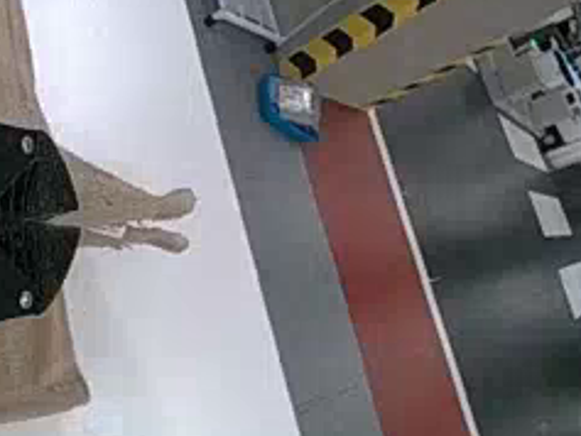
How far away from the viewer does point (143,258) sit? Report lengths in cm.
38.6 centimeters
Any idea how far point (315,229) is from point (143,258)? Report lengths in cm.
185.6 centimeters
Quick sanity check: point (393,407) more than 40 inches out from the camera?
yes
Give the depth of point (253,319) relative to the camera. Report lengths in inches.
18.1 inches
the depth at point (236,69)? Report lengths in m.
2.124 meters
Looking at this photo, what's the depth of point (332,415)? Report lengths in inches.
74.9 inches
